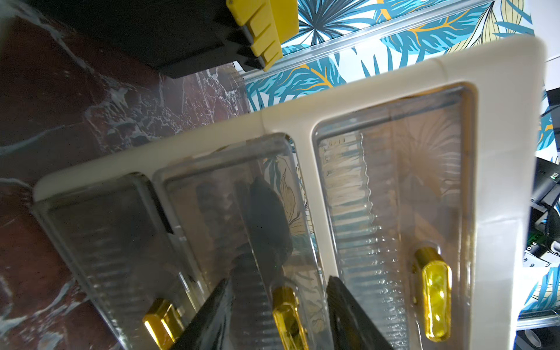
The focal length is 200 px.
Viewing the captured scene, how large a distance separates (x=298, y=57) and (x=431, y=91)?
721mm

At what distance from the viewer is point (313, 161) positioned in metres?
0.086

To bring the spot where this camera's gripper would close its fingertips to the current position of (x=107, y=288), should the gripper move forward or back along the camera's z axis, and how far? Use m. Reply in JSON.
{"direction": "forward", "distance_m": 0.020}

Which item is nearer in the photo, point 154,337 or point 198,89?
point 154,337

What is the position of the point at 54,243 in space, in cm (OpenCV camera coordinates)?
(-12.4, 3.6, 10.8)

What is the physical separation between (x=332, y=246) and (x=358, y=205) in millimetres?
24

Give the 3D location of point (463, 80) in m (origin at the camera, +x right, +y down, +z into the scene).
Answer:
(0.070, -0.033, 0.074)

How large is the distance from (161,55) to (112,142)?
103 millimetres

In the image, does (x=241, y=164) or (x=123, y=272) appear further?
(x=123, y=272)

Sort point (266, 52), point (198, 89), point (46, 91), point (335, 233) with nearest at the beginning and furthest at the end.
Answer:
point (335, 233)
point (46, 91)
point (266, 52)
point (198, 89)

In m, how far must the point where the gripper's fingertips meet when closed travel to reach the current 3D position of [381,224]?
0.057

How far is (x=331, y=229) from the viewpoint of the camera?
3.82 inches

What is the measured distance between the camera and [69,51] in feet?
0.494

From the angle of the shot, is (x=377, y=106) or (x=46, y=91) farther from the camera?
(x=46, y=91)

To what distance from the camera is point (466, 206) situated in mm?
89

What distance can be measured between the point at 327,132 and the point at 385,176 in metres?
0.033

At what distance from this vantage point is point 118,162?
9.3 centimetres

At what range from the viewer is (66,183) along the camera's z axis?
0.098 meters

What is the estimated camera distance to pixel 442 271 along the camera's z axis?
92 mm

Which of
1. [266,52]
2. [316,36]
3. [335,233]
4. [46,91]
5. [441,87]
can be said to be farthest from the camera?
[316,36]

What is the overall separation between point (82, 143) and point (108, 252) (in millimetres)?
90

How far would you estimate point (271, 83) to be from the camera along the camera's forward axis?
743 millimetres

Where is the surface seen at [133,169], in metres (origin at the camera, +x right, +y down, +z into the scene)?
(-0.069, -0.002, 0.092)

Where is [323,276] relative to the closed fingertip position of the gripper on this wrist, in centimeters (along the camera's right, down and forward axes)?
(2.3, 0.0, 0.7)

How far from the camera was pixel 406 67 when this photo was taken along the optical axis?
7.8 cm

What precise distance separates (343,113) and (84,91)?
19.9 centimetres

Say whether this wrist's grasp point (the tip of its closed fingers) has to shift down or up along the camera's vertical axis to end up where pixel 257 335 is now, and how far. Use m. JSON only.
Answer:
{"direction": "down", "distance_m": 0.040}
